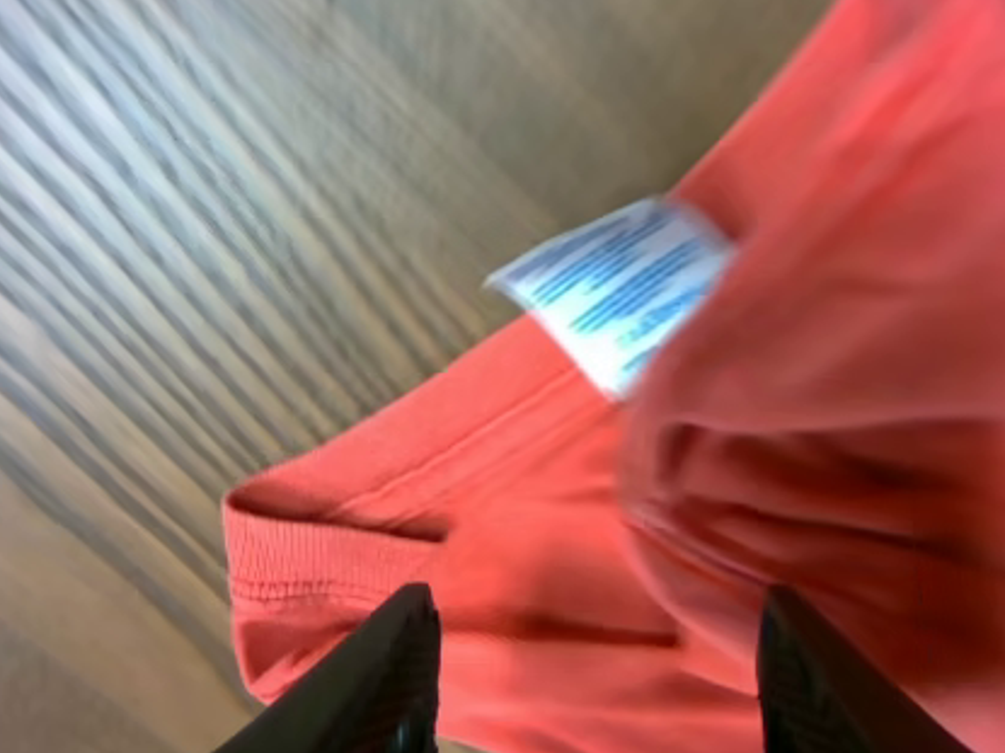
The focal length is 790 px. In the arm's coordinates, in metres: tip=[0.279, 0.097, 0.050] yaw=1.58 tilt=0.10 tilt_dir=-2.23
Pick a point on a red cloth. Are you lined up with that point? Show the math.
Red cloth: at (981, 427)
Going straight down, the gripper lands at: (623, 414)
Gap right in the image ≈ 0.066 m
Gap up in the image ≈ -0.002 m
Image right, in the arm's axes = (cos(yaw), sin(yaw)) = (cos(1.58), sin(1.58)) = (-0.009, 1.000)
Image up, in the arm's axes = (-sin(yaw), cos(yaw)) = (-1.000, -0.009)
Move = gap right × image right + gap up × image up = 0.066 × (-0.009, 1.000) + (-0.002) × (-1.000, -0.009) = (0.001, 0.066) m
New position = tip + move = (0.279, 0.097) + (0.001, 0.066) = (0.280, 0.163) m
Length of the move = √(0.001² + 0.066²) = 0.066 m
Lined up (within 0.02 m)? 0.066 ≥ 0.02, so no
